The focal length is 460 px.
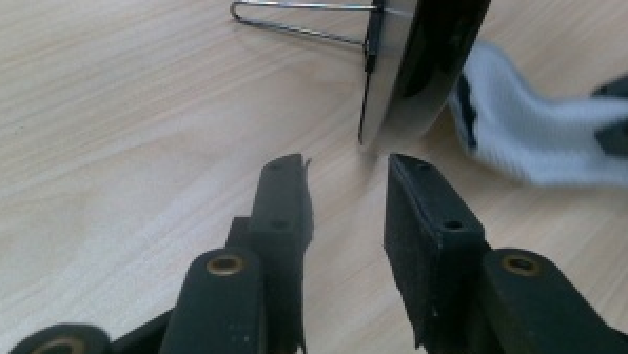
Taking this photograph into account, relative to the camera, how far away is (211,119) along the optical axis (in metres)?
0.202

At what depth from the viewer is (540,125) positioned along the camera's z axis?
7.63 inches

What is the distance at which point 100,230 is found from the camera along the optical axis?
17.1 centimetres

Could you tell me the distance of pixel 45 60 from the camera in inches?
7.64

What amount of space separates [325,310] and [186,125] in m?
0.097

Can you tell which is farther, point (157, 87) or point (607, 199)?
point (607, 199)

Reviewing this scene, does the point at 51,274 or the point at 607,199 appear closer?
the point at 51,274

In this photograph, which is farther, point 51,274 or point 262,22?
point 262,22

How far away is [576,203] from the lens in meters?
0.230

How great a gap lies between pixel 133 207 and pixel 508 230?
0.165m

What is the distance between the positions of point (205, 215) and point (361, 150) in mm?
77

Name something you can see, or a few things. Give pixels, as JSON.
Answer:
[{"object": "wire stand", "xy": [308, 20]}]

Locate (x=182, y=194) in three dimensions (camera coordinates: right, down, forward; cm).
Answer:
(-5.4, 0.7, 18.5)

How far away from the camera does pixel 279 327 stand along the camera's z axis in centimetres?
8.0

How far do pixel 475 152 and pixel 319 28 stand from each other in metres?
0.103

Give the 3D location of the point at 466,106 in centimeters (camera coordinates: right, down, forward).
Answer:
(6.4, -3.0, 19.1)

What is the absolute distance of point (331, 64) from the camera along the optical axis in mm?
230

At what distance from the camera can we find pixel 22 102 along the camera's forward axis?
18.4 centimetres
